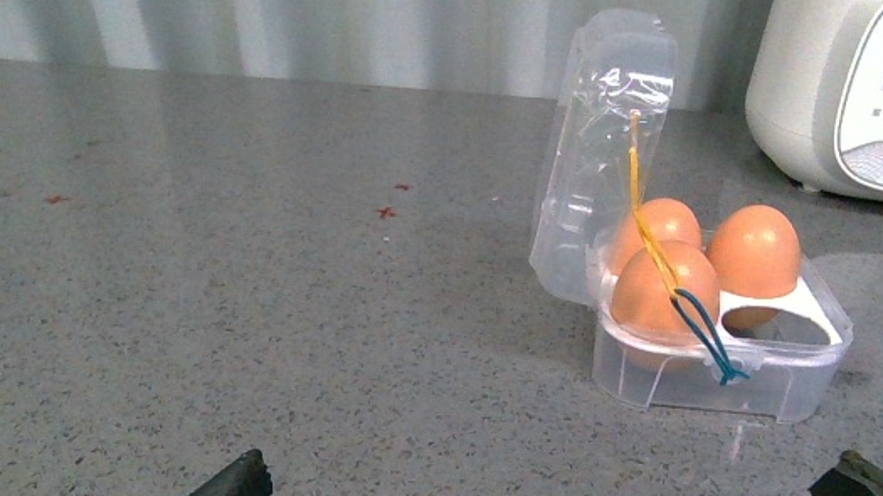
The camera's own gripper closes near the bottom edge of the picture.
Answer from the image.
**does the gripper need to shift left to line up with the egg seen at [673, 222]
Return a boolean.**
false

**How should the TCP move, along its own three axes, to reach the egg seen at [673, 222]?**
right: 7.3 cm, down: 3.3 cm and forward: 19.7 cm

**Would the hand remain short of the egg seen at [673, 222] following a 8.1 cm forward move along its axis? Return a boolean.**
true

